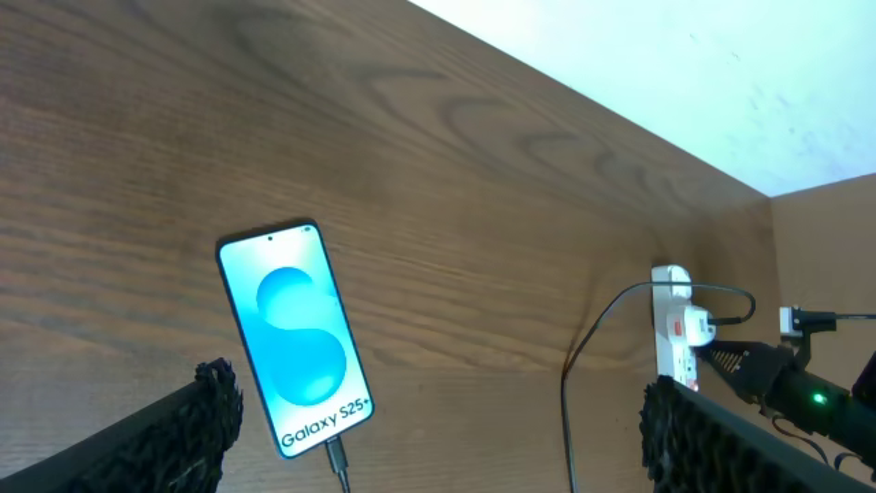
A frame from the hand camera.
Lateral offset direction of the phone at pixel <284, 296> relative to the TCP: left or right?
Left

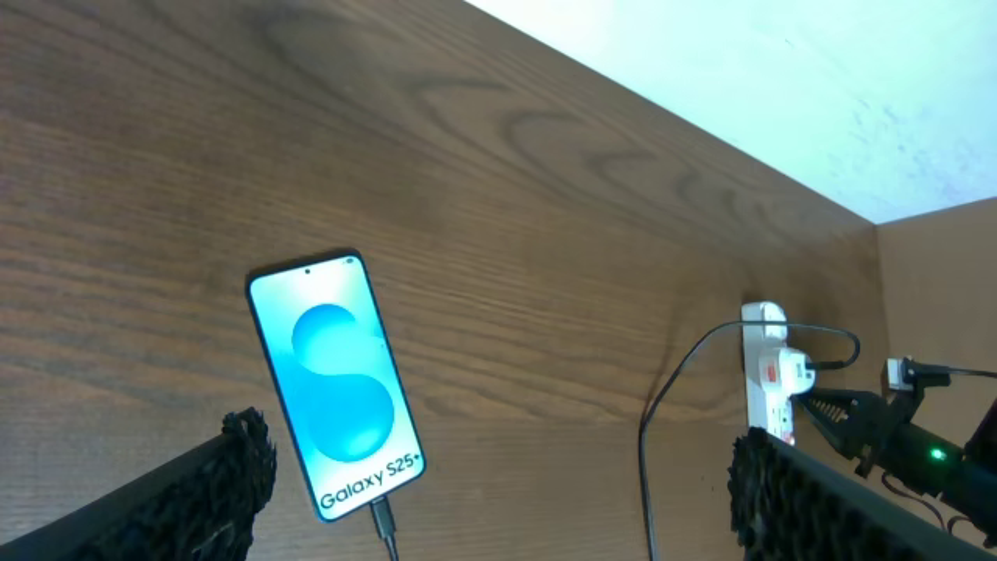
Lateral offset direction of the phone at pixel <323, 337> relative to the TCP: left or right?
Left

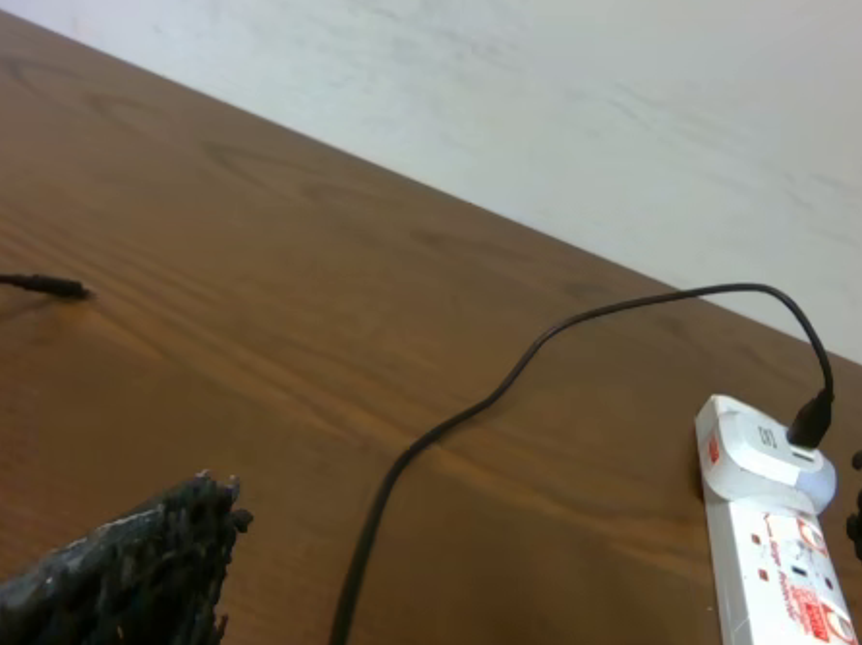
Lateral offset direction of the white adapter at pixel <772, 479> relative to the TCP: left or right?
Right

